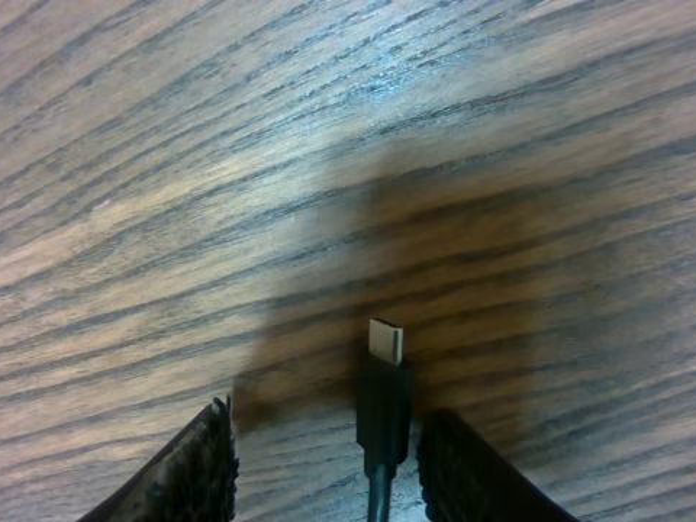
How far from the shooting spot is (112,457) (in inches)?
4.36

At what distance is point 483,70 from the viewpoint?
0.280 ft

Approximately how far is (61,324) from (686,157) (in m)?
0.132

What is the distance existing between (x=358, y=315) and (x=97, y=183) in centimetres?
6.2

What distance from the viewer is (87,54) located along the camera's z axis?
0.310 ft

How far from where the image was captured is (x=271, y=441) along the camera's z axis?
0.104m

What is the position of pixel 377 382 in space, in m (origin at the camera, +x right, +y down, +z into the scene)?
(0.006, 0.024, 0.093)

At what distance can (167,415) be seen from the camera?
0.350 feet

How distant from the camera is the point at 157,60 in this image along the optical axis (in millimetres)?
93

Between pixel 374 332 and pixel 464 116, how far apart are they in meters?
0.045

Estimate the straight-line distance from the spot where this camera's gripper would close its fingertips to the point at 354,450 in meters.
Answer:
0.010

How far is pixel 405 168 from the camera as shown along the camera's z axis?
90 mm

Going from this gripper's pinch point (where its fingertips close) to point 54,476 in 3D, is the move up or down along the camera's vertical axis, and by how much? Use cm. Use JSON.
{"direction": "down", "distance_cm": 1.9}

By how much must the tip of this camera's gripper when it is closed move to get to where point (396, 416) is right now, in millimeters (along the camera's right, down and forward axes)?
(11, -4, -3)

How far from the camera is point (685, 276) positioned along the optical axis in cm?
8.7

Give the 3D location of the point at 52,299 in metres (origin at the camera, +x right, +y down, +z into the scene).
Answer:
(-0.067, 0.009, 0.105)

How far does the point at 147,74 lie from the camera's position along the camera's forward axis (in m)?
0.094

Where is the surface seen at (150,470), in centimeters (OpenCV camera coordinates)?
(-2.8, 3.0, 6.6)

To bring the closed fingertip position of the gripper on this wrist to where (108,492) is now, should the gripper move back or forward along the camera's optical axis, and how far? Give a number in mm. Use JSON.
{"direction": "forward", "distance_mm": 18}

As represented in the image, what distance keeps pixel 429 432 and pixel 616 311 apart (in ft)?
0.142

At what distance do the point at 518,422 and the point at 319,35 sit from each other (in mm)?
86

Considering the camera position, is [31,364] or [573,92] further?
[31,364]

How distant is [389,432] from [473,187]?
50 millimetres
